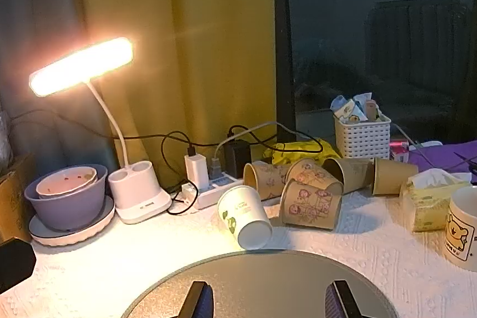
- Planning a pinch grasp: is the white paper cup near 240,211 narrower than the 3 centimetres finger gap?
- no
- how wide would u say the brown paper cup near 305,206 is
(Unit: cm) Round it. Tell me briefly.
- Close to 6 centimetres.
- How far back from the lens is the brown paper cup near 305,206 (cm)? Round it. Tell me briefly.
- 50 centimetres.
